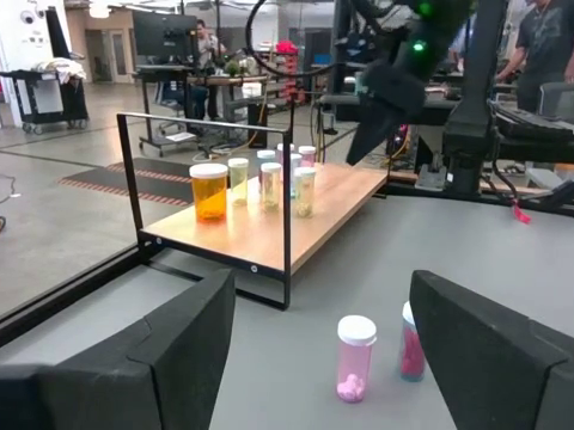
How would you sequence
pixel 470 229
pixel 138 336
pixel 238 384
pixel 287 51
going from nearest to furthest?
1. pixel 138 336
2. pixel 238 384
3. pixel 470 229
4. pixel 287 51

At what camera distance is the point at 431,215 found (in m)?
0.634

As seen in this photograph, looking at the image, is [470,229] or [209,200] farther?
[470,229]

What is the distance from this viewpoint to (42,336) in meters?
0.359

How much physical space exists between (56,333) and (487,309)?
396 millimetres

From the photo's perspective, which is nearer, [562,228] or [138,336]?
[138,336]

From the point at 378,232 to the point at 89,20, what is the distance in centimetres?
483.7

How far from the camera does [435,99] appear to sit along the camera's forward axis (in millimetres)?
925

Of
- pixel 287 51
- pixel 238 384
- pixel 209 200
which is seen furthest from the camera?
pixel 287 51

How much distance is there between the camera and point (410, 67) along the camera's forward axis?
0.389 meters

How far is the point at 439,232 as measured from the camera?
22.70 inches

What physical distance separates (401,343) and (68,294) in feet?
1.116

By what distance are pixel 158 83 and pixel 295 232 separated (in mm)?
3304

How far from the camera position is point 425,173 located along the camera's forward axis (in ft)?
2.585

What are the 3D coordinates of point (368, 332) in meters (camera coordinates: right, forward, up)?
(0.058, 0.274, -0.084)

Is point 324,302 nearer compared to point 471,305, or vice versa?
point 471,305

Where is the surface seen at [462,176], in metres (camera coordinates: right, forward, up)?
(0.315, 0.692, 0.070)

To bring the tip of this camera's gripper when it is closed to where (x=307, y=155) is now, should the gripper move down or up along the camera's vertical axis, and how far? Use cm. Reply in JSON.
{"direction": "up", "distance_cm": 10.9}

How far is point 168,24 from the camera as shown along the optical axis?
3.269 meters

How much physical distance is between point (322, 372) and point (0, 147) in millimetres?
4444

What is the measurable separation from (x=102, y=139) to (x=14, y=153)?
778 mm

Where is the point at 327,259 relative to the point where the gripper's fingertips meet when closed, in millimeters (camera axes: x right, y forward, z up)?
(41, 390, -38)

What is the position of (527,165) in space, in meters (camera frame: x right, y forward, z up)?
(0.624, 0.992, 0.128)

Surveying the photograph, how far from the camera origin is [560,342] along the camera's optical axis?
0.210 feet

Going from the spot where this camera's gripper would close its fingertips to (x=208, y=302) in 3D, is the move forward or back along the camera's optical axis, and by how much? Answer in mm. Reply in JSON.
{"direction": "back", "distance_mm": 27}

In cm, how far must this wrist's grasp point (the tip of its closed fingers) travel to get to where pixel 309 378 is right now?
23.9

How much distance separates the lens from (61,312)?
0.392 m
